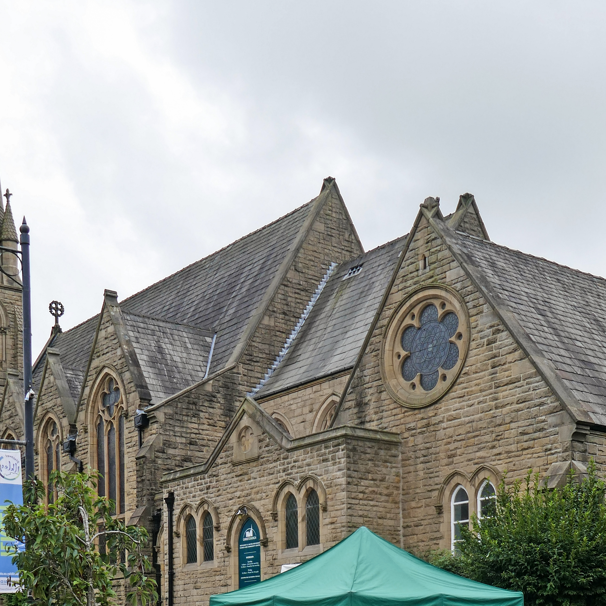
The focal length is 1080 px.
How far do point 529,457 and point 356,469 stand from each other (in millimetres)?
4349

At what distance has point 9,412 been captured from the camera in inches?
1898

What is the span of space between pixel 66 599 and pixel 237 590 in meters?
3.41

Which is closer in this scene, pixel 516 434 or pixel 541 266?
pixel 516 434

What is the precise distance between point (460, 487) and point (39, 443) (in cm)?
2376

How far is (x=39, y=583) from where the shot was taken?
13745mm

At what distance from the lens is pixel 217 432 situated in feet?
117

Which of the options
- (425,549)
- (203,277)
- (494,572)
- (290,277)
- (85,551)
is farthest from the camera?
(203,277)

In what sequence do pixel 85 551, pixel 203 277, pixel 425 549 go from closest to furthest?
pixel 85 551 < pixel 425 549 < pixel 203 277

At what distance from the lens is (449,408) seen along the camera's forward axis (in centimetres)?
2500

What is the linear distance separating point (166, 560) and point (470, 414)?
38.1ft

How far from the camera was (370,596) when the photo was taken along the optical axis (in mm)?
13452

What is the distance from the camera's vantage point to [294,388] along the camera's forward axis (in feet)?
107

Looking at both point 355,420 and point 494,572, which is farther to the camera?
point 355,420

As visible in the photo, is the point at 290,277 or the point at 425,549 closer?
the point at 425,549

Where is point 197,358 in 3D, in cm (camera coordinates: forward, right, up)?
(3925, -385, -202)

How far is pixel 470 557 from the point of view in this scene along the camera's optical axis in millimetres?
20665

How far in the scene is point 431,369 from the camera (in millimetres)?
25772

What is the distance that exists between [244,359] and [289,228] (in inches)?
273

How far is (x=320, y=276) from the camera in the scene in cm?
3931

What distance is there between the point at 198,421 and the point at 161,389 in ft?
7.20

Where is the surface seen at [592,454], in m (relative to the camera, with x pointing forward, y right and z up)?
(22.30, 5.92, -3.11)

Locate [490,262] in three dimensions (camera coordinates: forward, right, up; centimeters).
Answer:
(2686, 462, 99)
